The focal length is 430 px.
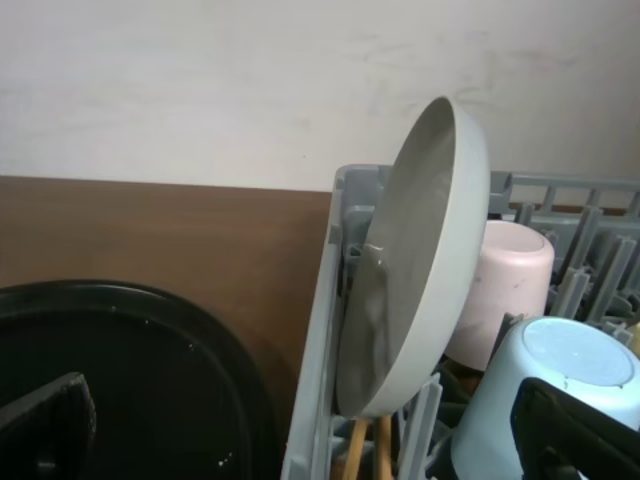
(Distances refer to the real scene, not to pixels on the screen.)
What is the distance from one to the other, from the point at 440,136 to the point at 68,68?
55.9cm

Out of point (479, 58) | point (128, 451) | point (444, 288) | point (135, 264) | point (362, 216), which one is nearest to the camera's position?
point (444, 288)

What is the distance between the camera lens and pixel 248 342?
0.35 m

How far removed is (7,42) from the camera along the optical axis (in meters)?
0.56

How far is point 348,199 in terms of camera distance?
408 millimetres

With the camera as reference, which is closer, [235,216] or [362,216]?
[362,216]

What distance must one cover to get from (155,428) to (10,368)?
0.448ft

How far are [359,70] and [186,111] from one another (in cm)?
24.2

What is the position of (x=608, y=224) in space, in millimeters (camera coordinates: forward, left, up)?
(431, -278, 15)

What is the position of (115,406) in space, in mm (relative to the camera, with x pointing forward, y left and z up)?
(289, 141, -114)

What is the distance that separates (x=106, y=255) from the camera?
0.46m

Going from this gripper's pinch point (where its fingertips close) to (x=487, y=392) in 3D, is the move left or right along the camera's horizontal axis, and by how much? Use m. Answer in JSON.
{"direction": "right", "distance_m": 0.087}

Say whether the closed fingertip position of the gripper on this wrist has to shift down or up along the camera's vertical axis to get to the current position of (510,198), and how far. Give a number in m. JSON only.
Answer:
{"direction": "up", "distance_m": 0.075}

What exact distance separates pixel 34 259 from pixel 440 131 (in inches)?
17.27

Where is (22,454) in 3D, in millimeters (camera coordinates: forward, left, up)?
(70, 50, -36)

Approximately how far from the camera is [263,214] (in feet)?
1.85

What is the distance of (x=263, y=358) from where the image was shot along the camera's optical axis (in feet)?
1.12

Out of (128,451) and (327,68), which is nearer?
(128,451)

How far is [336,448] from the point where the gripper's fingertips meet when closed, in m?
0.18

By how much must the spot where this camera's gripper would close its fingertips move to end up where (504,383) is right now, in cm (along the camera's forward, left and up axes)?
(10.7, -8.9, -3.1)

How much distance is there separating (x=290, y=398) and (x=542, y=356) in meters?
0.17

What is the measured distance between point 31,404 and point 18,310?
36.4 cm

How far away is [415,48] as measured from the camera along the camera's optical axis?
533mm

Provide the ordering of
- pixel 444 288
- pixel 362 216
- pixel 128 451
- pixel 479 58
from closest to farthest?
pixel 444 288 → pixel 128 451 → pixel 362 216 → pixel 479 58

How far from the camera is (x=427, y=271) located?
17.0 centimetres

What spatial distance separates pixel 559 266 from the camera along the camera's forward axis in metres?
0.43
